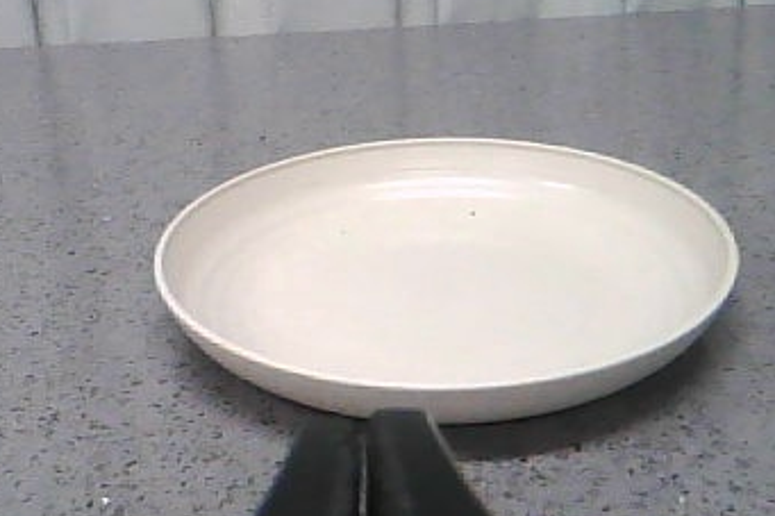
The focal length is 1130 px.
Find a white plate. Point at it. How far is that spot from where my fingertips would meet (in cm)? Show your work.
Where the fingertips would meet: pixel (358, 490), depth ≈ 12.0 cm
White plate: pixel (462, 278), depth ≈ 40.9 cm
Forward = object depth − fingertip depth = 40.9 − 12.0 = 28.9 cm
Right of the fingertips ≈ 3.8 cm
Down from the fingertips ≈ -0.5 cm
Distance = √(forward² + right² + down²) = √(28.9² + 3.8² + (-0.5)²) = 29.2 cm
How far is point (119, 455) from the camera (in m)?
0.330
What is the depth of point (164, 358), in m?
0.379
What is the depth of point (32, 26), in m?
0.781
